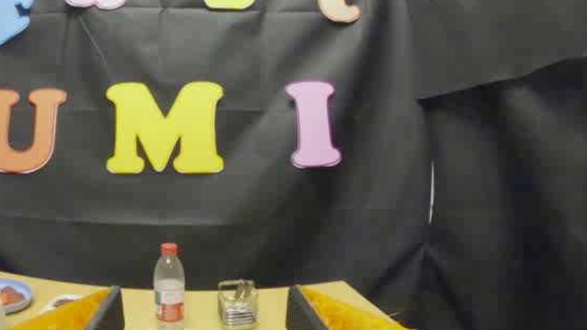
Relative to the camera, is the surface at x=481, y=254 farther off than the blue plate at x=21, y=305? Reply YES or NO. YES.
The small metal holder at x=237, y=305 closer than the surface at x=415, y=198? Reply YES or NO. YES.
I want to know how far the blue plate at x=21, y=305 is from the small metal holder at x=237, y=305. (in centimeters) 49.2cm.
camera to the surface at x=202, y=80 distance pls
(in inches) 39.9in.
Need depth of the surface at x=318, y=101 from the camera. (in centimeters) 110.6cm.
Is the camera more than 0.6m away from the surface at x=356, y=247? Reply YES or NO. YES.
